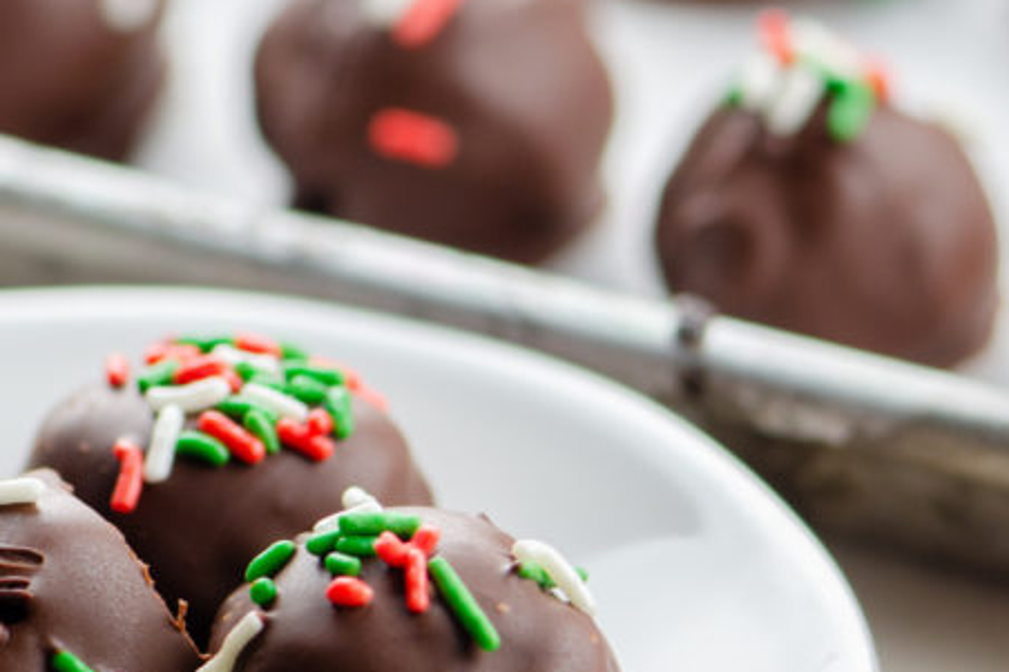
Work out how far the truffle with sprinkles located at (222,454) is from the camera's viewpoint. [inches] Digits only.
9.3
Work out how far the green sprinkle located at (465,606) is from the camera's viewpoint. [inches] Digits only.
8.5
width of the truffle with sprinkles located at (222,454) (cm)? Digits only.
2.8
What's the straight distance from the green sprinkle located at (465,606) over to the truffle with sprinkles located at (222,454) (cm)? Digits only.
3.0
